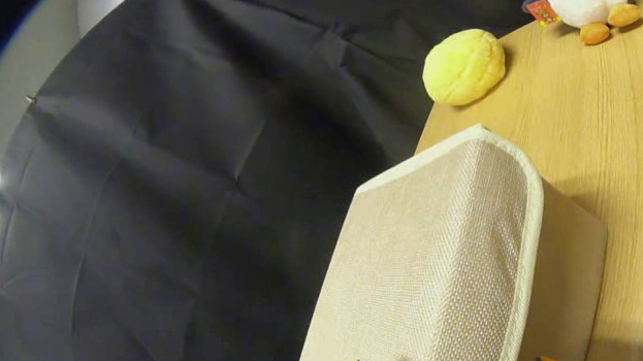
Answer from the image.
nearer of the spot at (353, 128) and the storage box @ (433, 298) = The storage box @ (433, 298)
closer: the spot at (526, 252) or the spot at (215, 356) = The spot at (526, 252)
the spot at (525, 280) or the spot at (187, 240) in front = The spot at (525, 280)
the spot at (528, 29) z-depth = 53.2 cm
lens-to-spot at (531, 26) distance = 53.2 cm
